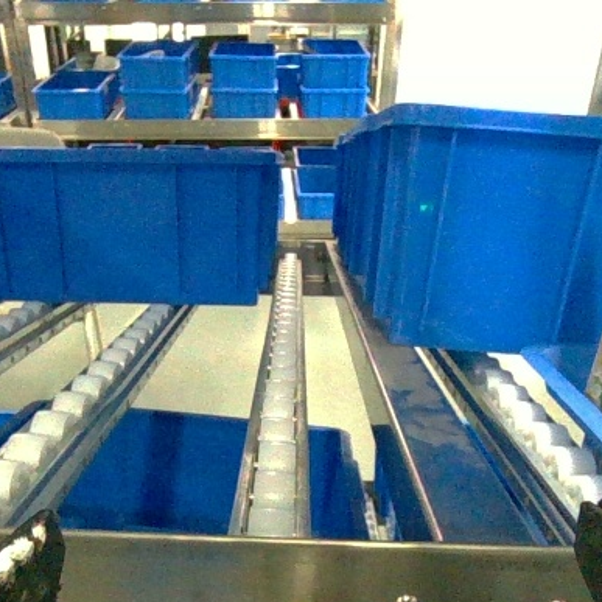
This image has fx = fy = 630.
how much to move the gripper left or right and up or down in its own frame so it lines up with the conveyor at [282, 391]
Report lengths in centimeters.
0.2 cm to the right / 17.0 cm down
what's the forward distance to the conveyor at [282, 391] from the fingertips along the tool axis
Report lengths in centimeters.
about 32.6 cm
